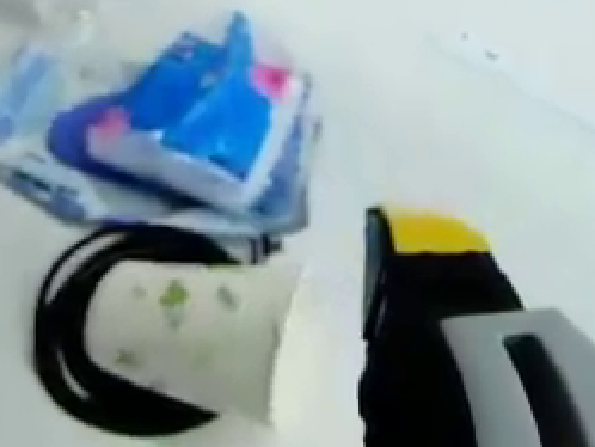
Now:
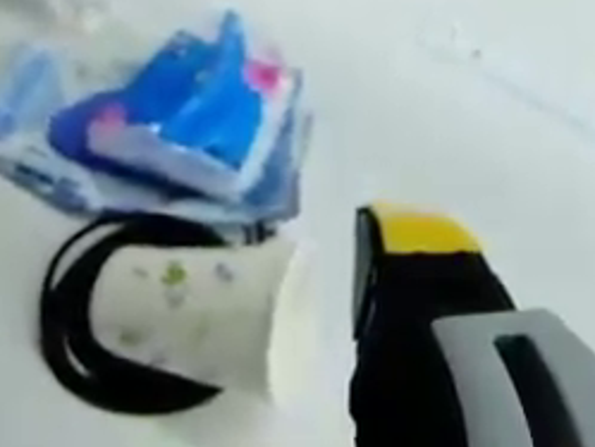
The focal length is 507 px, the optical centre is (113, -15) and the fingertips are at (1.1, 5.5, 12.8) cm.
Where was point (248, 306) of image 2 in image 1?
[252, 333]
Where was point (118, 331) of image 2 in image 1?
[115, 351]
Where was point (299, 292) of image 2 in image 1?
[305, 318]
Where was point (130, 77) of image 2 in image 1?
[133, 80]
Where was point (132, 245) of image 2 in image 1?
[132, 259]
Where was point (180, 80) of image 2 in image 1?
[185, 83]
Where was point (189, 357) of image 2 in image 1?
[190, 382]
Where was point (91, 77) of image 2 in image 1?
[94, 80]
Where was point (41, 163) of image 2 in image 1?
[39, 169]
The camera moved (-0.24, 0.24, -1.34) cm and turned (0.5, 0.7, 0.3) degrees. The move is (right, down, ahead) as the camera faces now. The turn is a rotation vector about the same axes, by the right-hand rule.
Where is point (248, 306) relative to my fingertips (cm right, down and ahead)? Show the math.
In image 1: (252, 333)
Lens distortion: too large to triangulate
Depth by eye ~ 14.3 cm
Right of the camera ~ 4.6 cm
Down from the camera ~ 10.9 cm
Offset = (right, down, depth) - fingertips = (4.6, 10.9, 14.3) - (1.1, 5.5, 12.8) = (3.5, 5.4, 1.5) cm
Is that point where the fingertips would close? no
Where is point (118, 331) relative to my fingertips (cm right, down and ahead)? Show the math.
In image 1: (115, 351)
Lens distortion: too large to triangulate
Depth by eye ~ 16.8 cm
Right of the camera ~ 0.2 cm
Down from the camera ~ 13.8 cm
Offset = (right, down, depth) - fingertips = (0.2, 13.8, 16.8) - (1.1, 5.5, 12.8) = (-0.9, 8.3, 4.0) cm
Is that point where the fingertips would close? no
